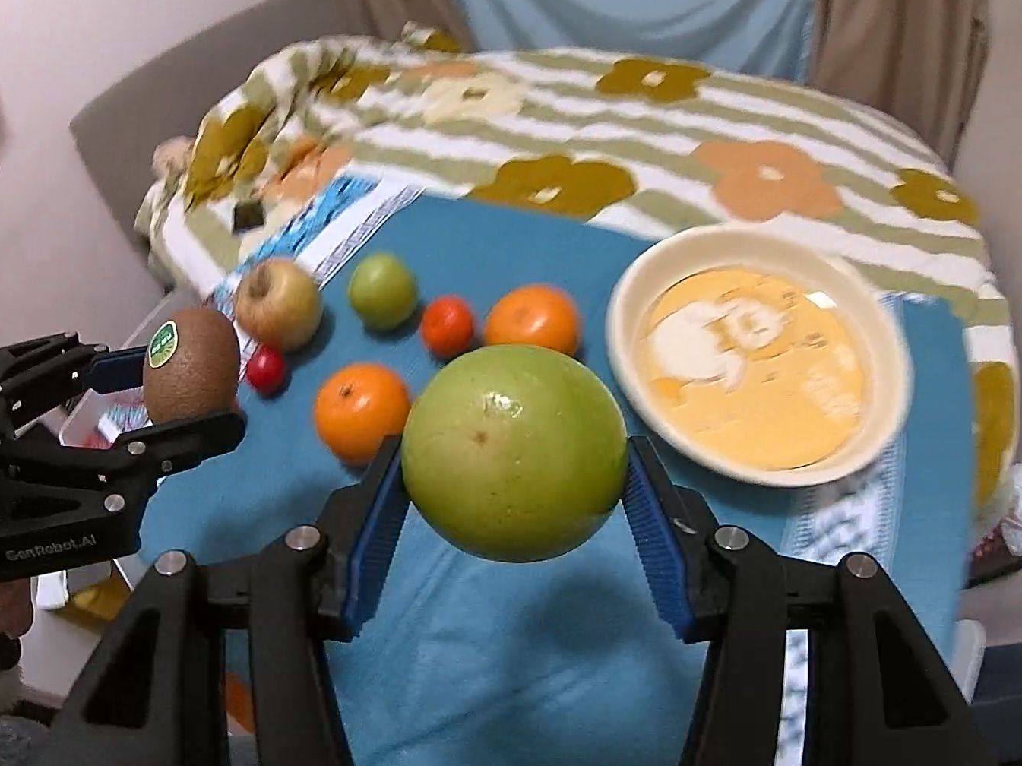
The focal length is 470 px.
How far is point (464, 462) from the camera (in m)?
0.087
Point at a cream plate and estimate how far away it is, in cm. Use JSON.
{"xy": [704, 248], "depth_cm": 31.5}
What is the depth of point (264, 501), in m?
0.256
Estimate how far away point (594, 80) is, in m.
1.045
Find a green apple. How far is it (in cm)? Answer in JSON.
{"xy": [514, 440], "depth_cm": 8.6}
